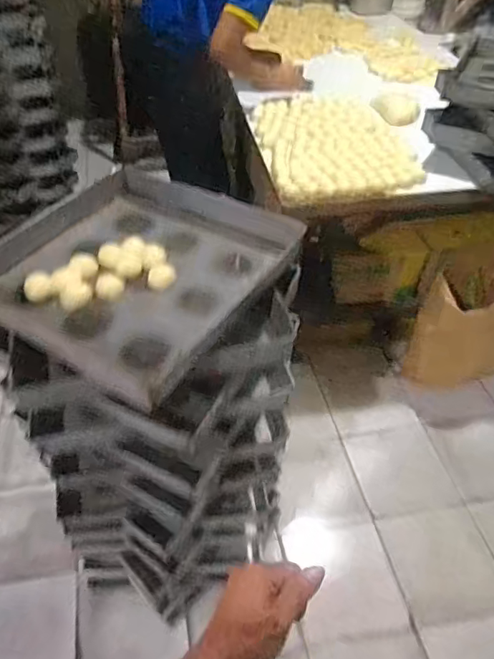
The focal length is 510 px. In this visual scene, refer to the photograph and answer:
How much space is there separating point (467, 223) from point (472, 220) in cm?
1.4

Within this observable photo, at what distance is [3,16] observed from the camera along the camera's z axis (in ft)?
5.810

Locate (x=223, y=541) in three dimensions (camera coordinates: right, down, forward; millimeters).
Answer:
(-62, 519, 1242)

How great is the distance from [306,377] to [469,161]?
928 millimetres

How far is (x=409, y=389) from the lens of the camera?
1.980 metres

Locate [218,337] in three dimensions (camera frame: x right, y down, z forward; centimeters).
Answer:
(-4.5, 1.2, 75.9)

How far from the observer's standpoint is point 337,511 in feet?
5.189

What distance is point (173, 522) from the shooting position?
1.020 metres

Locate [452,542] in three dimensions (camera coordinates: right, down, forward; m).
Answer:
(0.603, 0.632, 1.563)

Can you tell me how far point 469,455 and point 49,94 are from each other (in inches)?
85.13

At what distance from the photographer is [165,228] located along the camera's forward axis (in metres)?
1.023

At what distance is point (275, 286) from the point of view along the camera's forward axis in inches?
34.07

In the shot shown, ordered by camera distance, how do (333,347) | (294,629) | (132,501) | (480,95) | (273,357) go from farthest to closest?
(333,347)
(480,95)
(294,629)
(132,501)
(273,357)

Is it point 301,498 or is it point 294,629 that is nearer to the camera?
point 294,629

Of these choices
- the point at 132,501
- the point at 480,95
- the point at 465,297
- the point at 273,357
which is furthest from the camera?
the point at 465,297

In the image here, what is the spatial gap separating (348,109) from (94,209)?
1124mm

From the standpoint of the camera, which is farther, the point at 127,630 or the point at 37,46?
the point at 37,46

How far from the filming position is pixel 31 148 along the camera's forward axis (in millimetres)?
2142

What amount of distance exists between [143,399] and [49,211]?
1.821 ft

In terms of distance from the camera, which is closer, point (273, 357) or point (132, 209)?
point (273, 357)

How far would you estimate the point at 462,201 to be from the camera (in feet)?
5.370

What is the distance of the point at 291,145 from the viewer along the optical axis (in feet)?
5.270

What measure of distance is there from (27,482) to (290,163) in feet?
4.282
